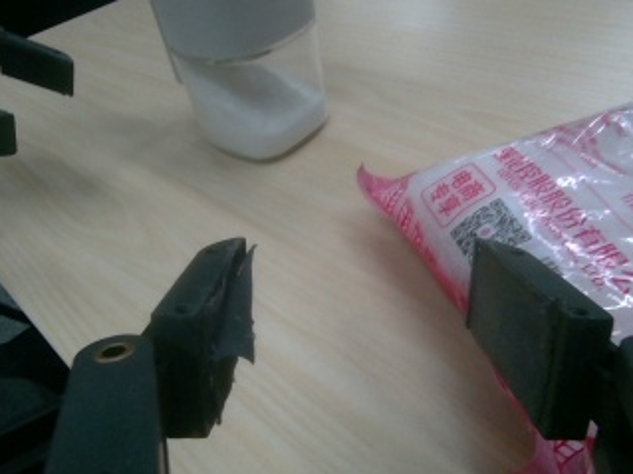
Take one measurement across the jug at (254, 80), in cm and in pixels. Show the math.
Actual size ≈ 8.6 cm
Endpoints: (179, 80), (322, 80)
Apparent size = 322 - 179 = 143 px
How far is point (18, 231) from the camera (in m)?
0.258
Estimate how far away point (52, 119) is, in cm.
35.5
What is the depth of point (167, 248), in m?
0.228
